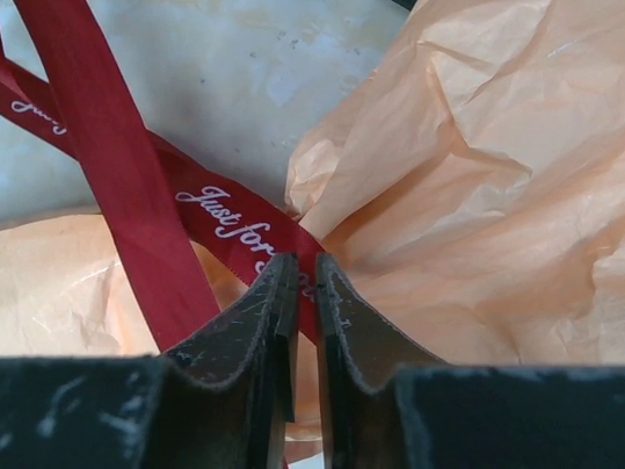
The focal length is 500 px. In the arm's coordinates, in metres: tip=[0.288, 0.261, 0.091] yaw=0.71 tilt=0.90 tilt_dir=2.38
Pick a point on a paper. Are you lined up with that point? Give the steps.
Paper: pixel (530, 193)
Spot straight below the gripper: (308, 259)
Gap right in the image ≈ 0.066 m
Gap up in the image ≈ 0.021 m
Image right, in the arm's axes = (cos(yaw), sin(yaw)) = (cos(0.71), sin(0.71)) = (0.758, 0.652)
Image up, in the arm's axes = (-sin(yaw), cos(yaw)) = (-0.652, 0.758)
Move = gap right × image right + gap up × image up = 0.066 × (0.758, 0.652) + 0.021 × (-0.652, 0.758) = (0.036, 0.059) m
New position = tip + move = (0.288, 0.261) + (0.036, 0.059) = (0.324, 0.320) m
Length of the move = √(0.036² + 0.059²) = 0.069 m
Lined up (within 0.02 m)? 0.069 ≥ 0.02, so no
